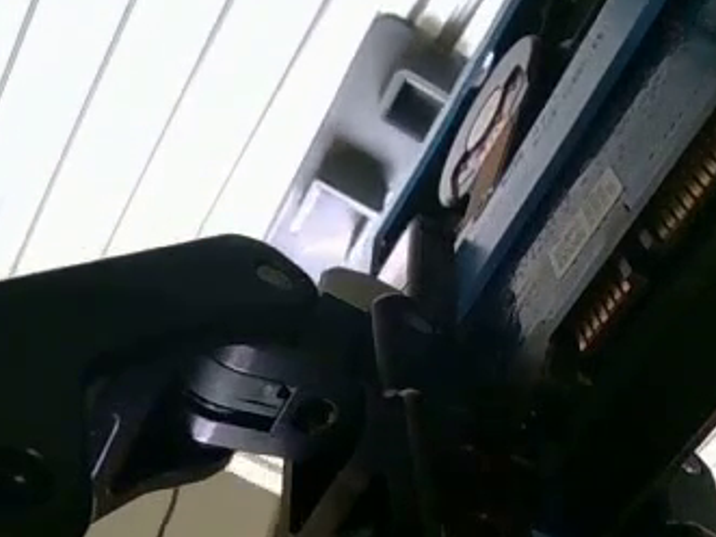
the point at <245, 280> observed depth (mm)	109
measured distance the point at <171, 111> to the point at <1, 59> (mm)	87
deeper of the point at <236, 252> and the point at <440, 70>	point at <440, 70>
estimated depth of the point at <1, 59> (mm)	472
